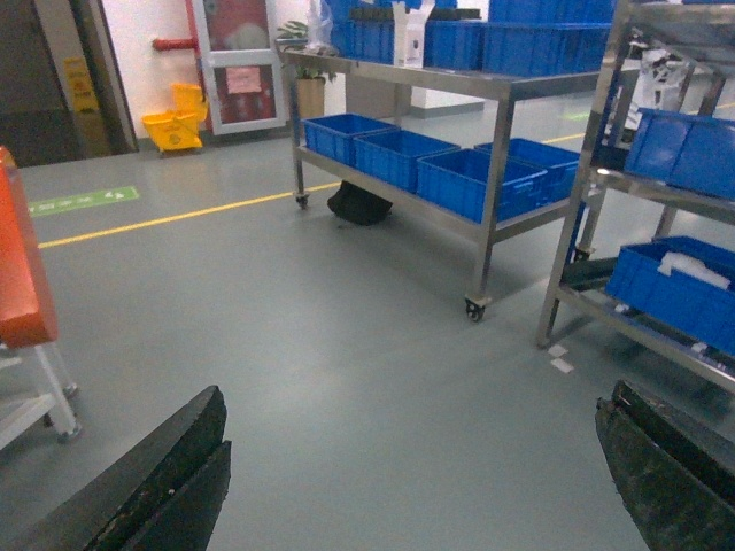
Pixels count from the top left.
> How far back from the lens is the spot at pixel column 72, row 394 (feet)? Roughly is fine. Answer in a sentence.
From where the picture was taken, the spot at pixel column 72, row 394 is about 5 feet away.
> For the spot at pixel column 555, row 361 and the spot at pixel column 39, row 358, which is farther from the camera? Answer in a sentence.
Of the spot at pixel column 555, row 361 and the spot at pixel column 39, row 358, the camera is farther from the spot at pixel column 555, row 361.
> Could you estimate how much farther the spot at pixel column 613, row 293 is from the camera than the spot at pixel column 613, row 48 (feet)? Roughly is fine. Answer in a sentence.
From the camera, the spot at pixel column 613, row 293 is more distant than the spot at pixel column 613, row 48 by 1 foot.
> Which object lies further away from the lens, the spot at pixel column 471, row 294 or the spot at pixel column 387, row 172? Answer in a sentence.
Between the spot at pixel column 471, row 294 and the spot at pixel column 387, row 172, the greater distance from the camera belongs to the spot at pixel column 387, row 172.
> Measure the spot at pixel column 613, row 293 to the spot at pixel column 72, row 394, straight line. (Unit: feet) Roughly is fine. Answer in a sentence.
As the crow flies, the spot at pixel column 613, row 293 to the spot at pixel column 72, row 394 is 6 feet.
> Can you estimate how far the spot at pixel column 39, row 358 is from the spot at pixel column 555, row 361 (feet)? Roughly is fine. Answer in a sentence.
The spot at pixel column 555, row 361 and the spot at pixel column 39, row 358 sit about 5 feet from each other.
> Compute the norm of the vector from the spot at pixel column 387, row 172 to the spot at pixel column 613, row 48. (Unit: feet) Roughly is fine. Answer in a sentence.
The spot at pixel column 613, row 48 lies at a distance from the spot at pixel column 387, row 172 of about 4 feet.
